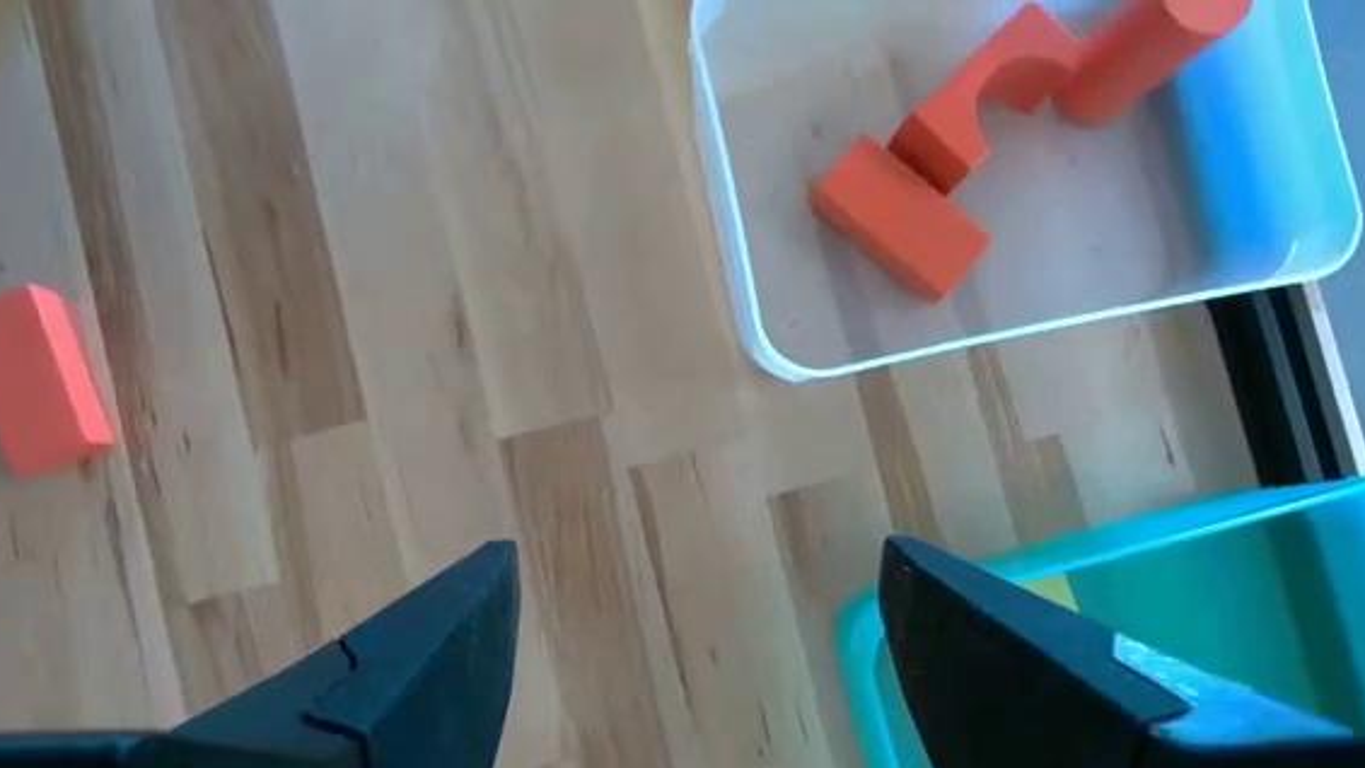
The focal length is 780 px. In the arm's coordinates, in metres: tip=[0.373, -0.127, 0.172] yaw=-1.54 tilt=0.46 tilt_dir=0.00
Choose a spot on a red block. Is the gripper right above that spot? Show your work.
Red block: pixel (1013, 73)
Where the gripper would land: (656, 535)
Offset right in the picture ≈ 0.129 m
Offset up in the picture ≈ 0.166 m
Picture right, in the arm's axes = (cos(yaw), sin(yaw)) = (cos(-1.54), sin(-1.54)) = (0.031, -1.000)
Picture up, in the arm's axes = (-sin(yaw), cos(yaw)) = (1.000, 0.031)
Move = offset right · picture right + offset up · picture up = 0.129 · (0.031, -1.000) + 0.166 · (1.000, 0.031) = (0.170, -0.124) m
New position = tip + move = (0.373, -0.127) + (0.170, -0.124) = (0.543, -0.251) m
Length of the move = √(0.170² + (-0.124)²) = 0.210 m
Lined up (within 0.02 m)? 0.210 ≥ 0.02, so no
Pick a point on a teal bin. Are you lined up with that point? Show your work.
Teal bin: pixel (1233, 578)
Where the gripper would land: (656, 535)
Offset right in the picture ≈ 0.221 m
Offset up in the picture ≈ -0.017 m
Picture right, in the arm's axes = (cos(yaw), sin(yaw)) = (cos(-1.54), sin(-1.54)) = (0.031, -1.000)
Picture up, in the arm's axes = (-sin(yaw), cos(yaw)) = (1.000, 0.031)
Move = offset right · picture right + offset up · picture up = 0.221 · (0.031, -1.000) + (-0.017) · (1.000, 0.031) = (-0.010, -0.222) m
New position = tip + move = (0.373, -0.127) + (-0.010, -0.222) = (0.363, -0.349) m
Length of the move = √((-0.010)² + (-0.222)²) = 0.222 m
Lined up (within 0.02 m)? 0.222 ≥ 0.02, so no
